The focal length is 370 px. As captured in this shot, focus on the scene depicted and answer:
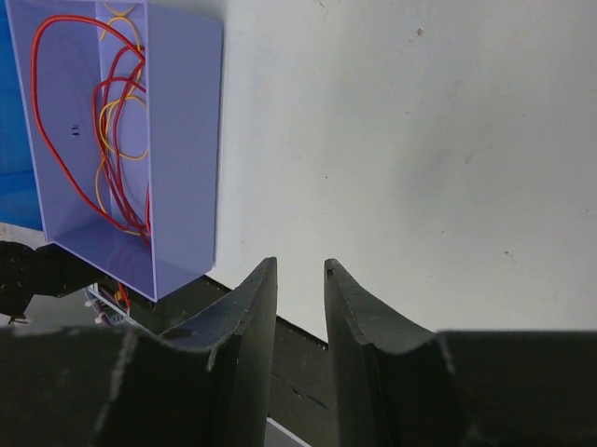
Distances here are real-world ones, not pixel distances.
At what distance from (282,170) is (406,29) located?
13.2cm

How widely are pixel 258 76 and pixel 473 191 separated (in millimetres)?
177

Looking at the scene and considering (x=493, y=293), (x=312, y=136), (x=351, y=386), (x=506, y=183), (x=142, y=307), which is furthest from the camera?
(x=142, y=307)

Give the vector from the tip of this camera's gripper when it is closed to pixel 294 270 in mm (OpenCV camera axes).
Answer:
(-6, 22, 165)

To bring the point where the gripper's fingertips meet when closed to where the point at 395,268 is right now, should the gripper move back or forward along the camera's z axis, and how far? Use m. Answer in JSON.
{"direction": "forward", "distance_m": 0.118}

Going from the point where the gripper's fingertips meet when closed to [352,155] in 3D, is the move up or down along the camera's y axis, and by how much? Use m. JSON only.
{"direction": "up", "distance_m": 0.067}

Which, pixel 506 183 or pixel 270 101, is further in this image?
pixel 270 101

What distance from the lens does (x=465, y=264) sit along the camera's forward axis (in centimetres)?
24.0

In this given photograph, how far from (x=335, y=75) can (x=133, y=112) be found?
218mm

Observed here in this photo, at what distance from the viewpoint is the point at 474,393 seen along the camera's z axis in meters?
0.03

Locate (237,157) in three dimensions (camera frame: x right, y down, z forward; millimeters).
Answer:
(-56, -58, 312)

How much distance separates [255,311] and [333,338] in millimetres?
25

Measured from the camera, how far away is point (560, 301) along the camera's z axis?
217 mm

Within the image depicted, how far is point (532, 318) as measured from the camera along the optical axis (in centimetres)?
22.8

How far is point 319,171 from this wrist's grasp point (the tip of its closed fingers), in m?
0.14

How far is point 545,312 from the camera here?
22.3cm

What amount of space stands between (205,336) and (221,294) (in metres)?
0.31

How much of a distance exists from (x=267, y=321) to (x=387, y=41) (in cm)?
19.7

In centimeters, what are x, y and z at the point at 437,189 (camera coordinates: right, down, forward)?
(8.8, -2.4, 23.6)

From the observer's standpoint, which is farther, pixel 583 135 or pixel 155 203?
pixel 155 203

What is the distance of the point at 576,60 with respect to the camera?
18.4cm

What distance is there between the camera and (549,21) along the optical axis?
18.5cm

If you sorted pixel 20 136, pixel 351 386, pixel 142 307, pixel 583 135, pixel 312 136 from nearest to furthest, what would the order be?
pixel 351 386 < pixel 583 135 < pixel 312 136 < pixel 20 136 < pixel 142 307

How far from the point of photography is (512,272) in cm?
22.7

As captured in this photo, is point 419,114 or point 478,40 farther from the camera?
point 419,114

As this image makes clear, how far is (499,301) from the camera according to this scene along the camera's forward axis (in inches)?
9.27

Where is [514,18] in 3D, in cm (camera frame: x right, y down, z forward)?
(11.2, -11.0, 19.1)
